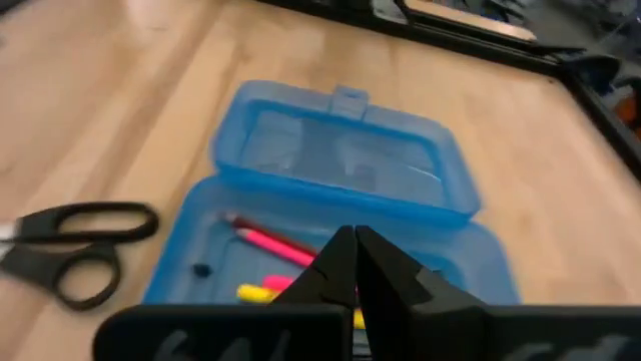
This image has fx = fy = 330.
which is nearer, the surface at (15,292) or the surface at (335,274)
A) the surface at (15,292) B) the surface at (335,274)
B
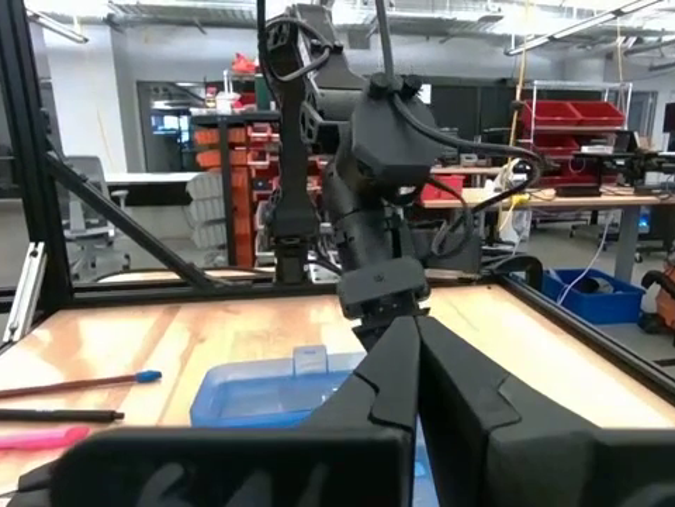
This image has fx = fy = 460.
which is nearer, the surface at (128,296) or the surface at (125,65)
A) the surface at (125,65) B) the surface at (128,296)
B
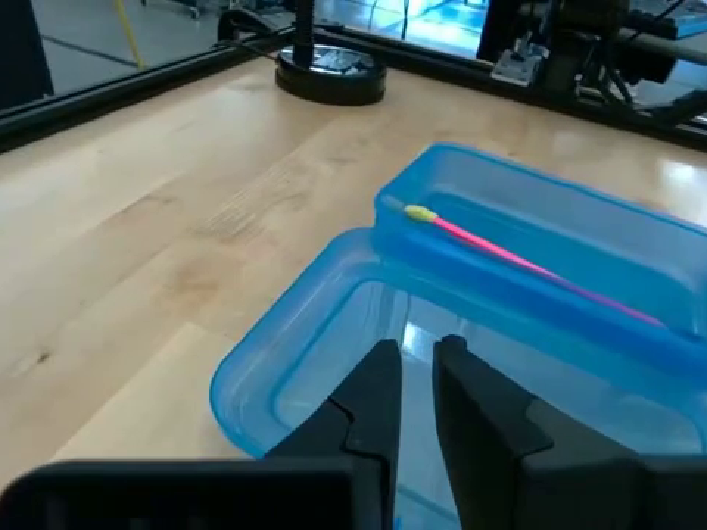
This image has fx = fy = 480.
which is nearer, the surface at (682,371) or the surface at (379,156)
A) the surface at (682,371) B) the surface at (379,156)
A
